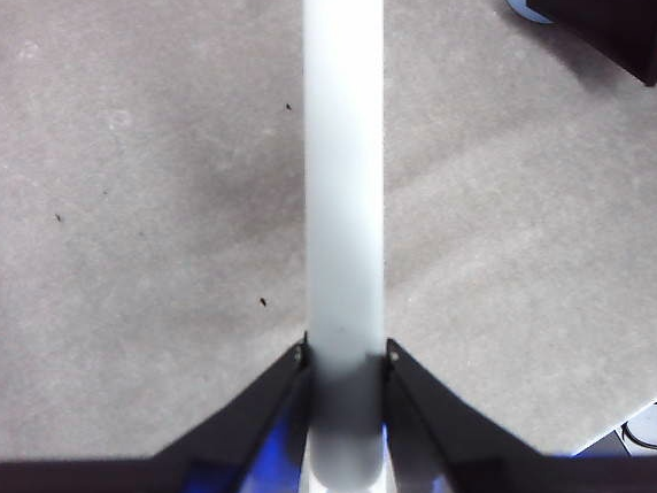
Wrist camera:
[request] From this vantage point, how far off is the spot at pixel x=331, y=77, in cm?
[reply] about 11 cm
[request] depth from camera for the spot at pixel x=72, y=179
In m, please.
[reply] about 0.31 m
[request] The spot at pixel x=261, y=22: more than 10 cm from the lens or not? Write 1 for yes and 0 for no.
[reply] 1
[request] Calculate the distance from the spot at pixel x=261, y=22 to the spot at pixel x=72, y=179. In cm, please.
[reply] about 15 cm
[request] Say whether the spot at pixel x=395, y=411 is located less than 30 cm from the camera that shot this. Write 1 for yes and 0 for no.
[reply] 1
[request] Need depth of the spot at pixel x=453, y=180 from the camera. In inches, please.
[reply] about 12 in
